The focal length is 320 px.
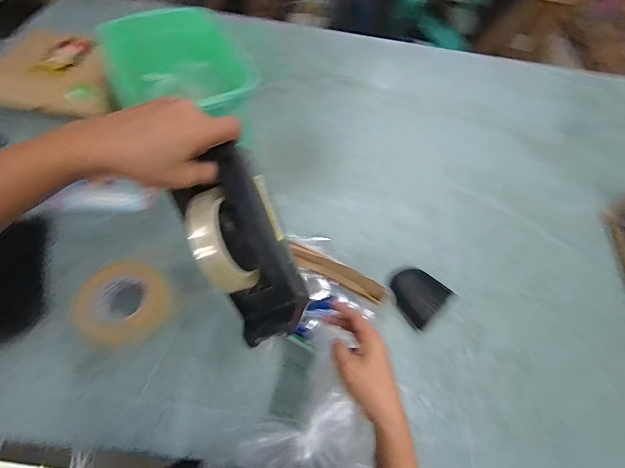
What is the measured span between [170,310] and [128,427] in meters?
0.176

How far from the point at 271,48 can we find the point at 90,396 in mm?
970

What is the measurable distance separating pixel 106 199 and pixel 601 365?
0.971 meters

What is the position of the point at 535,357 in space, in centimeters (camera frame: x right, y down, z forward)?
(39.0, 21.7, 55.6)

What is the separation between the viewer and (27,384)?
1.639 feet

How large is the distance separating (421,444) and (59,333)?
620 mm

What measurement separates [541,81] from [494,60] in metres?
0.178

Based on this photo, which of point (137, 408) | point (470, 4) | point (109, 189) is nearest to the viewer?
point (137, 408)

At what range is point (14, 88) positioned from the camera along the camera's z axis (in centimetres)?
77.7

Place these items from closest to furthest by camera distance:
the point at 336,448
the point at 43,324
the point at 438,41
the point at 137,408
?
the point at 336,448 < the point at 137,408 < the point at 43,324 < the point at 438,41

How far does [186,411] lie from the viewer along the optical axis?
488mm

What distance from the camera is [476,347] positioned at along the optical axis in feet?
1.821

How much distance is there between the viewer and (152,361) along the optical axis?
513 millimetres

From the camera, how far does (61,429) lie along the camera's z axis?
46.4 centimetres

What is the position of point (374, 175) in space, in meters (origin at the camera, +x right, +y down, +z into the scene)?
(0.159, -0.148, 0.810)

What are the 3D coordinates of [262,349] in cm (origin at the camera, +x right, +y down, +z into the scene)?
(-8.5, 19.4, 53.3)

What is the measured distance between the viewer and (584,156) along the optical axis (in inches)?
38.56

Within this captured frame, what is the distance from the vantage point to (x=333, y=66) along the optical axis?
1.091 meters

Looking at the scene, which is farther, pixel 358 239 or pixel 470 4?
pixel 470 4

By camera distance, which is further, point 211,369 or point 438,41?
point 438,41

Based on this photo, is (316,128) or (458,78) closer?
(316,128)

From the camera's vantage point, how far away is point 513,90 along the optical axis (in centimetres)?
113.1

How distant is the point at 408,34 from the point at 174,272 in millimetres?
2592
